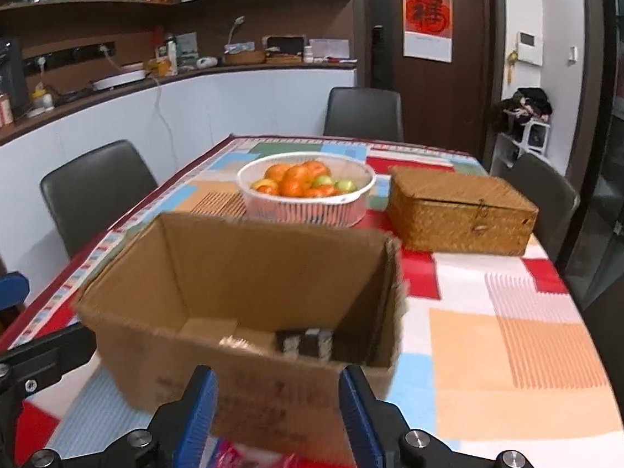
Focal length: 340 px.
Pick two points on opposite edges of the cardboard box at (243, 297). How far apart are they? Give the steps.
True size ≈ 19.3 cm
Edge pixels: (213, 433), (260, 221)
Size in pixels = sqrt((260 - 213)^2 + (433 - 221)^2) = 217 px
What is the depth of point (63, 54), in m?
1.131
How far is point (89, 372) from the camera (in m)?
0.352
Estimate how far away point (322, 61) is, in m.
1.702
